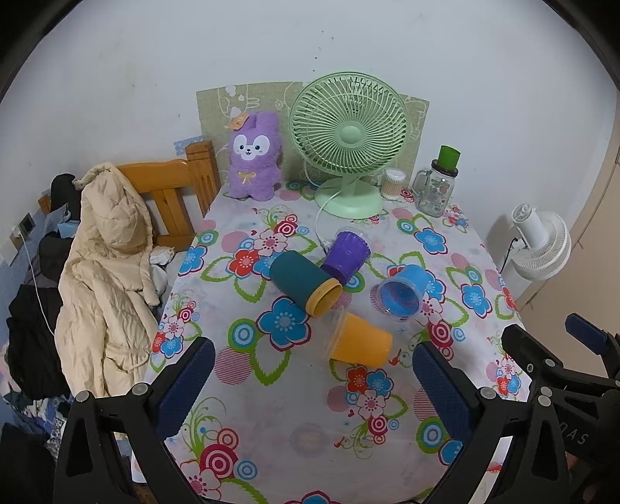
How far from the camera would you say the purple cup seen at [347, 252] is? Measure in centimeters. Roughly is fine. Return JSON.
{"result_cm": 38}
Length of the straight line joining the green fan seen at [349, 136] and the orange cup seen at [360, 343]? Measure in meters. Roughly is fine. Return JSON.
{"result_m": 0.32}
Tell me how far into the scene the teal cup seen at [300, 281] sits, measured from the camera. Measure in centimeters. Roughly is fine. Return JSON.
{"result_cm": 35}
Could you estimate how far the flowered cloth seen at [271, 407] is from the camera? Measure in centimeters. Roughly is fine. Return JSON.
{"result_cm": 27}
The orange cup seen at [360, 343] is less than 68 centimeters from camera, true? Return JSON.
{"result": true}
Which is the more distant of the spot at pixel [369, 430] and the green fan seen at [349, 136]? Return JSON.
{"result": "green fan seen at [349, 136]"}
